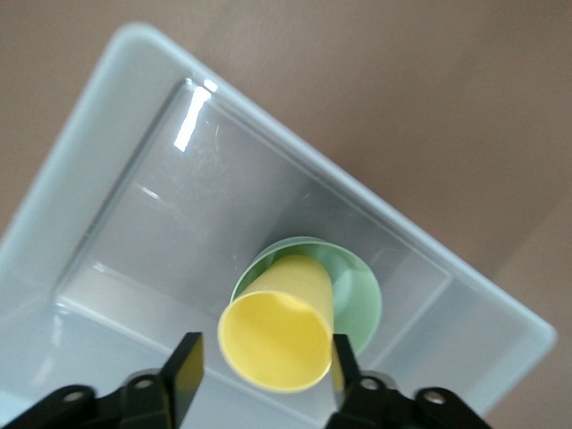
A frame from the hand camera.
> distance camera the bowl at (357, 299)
11.9 in.
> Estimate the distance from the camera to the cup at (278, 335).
9.3 in.
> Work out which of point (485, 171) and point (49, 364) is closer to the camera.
Point (49, 364).
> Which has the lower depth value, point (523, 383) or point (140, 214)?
Point (140, 214).
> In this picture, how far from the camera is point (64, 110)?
10.0 in.
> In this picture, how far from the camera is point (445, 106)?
11.0 in.
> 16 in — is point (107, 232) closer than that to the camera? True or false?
True.
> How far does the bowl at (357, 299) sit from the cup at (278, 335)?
3.7 in.
